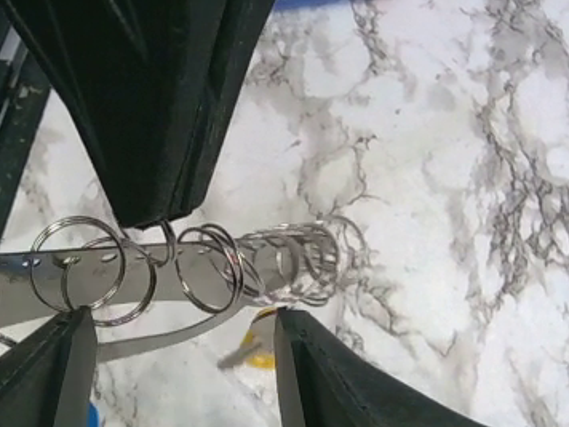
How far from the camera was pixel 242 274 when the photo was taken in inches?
6.50

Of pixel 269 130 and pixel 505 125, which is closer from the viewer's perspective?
pixel 269 130

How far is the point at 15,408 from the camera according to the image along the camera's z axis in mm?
86

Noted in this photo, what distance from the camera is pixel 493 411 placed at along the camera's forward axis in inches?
13.06

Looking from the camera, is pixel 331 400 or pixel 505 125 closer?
pixel 331 400

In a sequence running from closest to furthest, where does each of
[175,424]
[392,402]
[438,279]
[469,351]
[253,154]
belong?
1. [392,402]
2. [175,424]
3. [469,351]
4. [438,279]
5. [253,154]

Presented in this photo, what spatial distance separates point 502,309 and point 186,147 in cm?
29.4

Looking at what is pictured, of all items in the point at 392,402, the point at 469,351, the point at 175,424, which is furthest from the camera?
the point at 469,351

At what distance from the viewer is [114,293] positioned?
0.482ft

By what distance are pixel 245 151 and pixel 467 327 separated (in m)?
0.17

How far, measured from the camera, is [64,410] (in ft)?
0.37

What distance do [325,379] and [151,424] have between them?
0.22m

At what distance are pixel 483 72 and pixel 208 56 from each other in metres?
0.42

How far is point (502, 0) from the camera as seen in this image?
562 millimetres

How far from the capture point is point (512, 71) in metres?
0.51

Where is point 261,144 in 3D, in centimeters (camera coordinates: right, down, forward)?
(-1.6, -4.5, 41.5)

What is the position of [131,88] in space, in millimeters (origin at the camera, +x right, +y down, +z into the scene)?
(-29, -24, 119)

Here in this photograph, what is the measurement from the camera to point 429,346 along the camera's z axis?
0.35m

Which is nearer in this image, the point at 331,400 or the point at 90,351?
the point at 331,400

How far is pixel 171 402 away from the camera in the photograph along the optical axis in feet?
0.99

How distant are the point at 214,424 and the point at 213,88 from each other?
0.715ft

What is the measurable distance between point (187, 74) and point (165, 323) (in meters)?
0.23

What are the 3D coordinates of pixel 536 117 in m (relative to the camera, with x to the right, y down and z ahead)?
(0.179, -0.068, 0.478)
